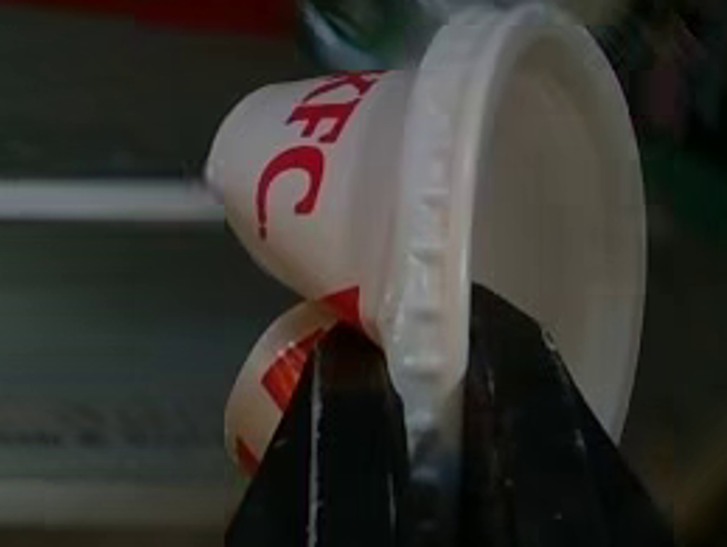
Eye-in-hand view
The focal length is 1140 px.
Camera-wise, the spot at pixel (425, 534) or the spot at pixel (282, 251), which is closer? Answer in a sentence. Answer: Comparing how far the spot at pixel (425, 534) and the spot at pixel (282, 251) are from the camera, the nearer is the spot at pixel (425, 534).
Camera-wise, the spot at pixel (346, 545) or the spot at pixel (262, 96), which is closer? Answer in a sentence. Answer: Comparing how far the spot at pixel (346, 545) and the spot at pixel (262, 96) are from the camera, the nearer is the spot at pixel (346, 545).
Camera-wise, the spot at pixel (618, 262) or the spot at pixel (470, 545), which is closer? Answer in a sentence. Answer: Comparing how far the spot at pixel (618, 262) and the spot at pixel (470, 545) are from the camera, the nearer is the spot at pixel (470, 545).
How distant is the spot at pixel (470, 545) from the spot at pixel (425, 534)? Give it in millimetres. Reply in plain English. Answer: Straight-line distance, the spot at pixel (425, 534) to the spot at pixel (470, 545): 6 millimetres.
